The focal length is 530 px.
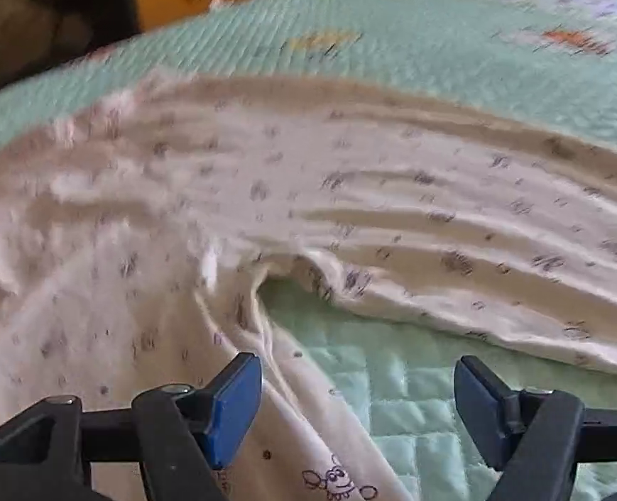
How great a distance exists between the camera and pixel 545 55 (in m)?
0.505

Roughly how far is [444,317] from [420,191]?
117 millimetres

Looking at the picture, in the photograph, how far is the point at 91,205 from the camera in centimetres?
33.5

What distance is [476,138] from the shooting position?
362 millimetres

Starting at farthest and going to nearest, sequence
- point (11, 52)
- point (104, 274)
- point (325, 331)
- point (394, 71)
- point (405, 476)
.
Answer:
point (11, 52), point (394, 71), point (104, 274), point (325, 331), point (405, 476)

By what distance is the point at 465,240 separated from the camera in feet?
0.848

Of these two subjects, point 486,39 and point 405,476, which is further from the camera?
point 486,39

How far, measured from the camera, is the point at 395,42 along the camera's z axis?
1.885ft

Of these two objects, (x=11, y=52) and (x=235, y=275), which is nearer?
(x=235, y=275)

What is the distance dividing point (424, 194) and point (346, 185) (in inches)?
1.96

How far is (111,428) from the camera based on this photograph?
0.087 metres

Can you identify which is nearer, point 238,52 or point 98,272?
point 98,272

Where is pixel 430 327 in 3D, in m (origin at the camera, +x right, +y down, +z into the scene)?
(0.050, 0.032, 0.212)

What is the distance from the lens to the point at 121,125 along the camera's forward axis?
450 millimetres

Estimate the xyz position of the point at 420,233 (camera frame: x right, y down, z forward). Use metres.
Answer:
(0.058, -0.009, 0.270)

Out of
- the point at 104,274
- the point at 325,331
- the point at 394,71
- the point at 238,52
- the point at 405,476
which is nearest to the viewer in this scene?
the point at 405,476

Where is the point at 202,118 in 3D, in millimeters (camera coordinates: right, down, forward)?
(-92, -112, 441)

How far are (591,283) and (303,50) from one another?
0.457 meters

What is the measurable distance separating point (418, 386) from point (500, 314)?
0.056 m

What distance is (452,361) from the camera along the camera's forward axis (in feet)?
0.647

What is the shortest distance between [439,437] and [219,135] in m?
0.310

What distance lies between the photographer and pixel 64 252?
11.56 inches

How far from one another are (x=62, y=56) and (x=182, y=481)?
4.798ft
